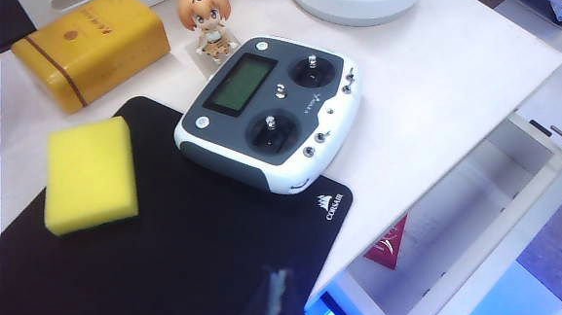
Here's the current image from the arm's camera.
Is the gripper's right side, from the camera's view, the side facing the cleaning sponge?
no
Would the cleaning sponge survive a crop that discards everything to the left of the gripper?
no
